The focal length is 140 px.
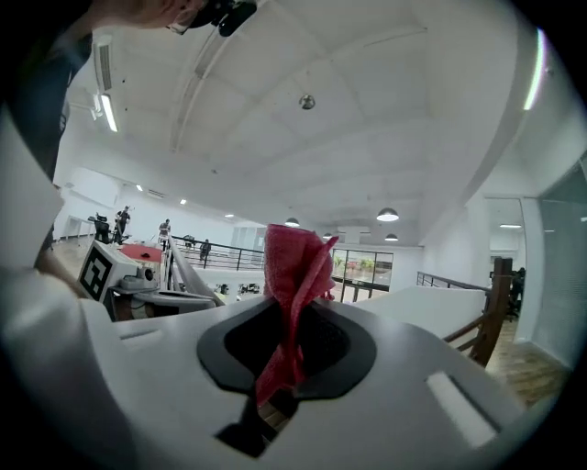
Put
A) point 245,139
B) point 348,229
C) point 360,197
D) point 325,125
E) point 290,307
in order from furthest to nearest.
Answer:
point 348,229, point 360,197, point 245,139, point 325,125, point 290,307

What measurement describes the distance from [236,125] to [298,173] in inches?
78.13

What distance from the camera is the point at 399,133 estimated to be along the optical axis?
1764 millimetres

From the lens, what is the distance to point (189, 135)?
2.403 metres

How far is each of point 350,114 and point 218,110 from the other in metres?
2.352

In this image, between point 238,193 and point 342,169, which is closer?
point 342,169

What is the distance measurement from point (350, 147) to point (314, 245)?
123.98 inches

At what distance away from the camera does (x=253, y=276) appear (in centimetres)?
473.8

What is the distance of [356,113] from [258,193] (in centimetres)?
368.4

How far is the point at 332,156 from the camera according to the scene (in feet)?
9.325

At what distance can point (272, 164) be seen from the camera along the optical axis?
347.5cm

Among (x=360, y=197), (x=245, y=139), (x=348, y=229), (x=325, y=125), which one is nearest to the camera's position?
(x=325, y=125)

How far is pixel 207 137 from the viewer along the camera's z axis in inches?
100.36

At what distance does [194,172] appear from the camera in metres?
3.287

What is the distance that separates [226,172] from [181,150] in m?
1.444

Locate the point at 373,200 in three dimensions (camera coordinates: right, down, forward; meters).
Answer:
(2.418, -0.887, 3.682)

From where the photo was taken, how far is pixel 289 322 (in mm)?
94

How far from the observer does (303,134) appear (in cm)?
241.3

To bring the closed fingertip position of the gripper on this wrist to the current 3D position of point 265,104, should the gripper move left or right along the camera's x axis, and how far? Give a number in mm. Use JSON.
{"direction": "left", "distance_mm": 431}

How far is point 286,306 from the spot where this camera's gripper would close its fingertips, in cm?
1.1

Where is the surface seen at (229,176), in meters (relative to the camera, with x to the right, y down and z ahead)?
(-1.906, -1.656, 3.878)

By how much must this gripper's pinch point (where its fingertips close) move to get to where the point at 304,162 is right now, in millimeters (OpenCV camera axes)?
(309, -1751, 3097)

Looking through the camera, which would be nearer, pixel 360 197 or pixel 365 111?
pixel 365 111

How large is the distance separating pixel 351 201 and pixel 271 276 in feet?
14.838

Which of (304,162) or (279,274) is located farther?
(304,162)

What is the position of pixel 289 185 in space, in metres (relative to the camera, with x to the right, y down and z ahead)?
(-0.081, -1.461, 4.380)
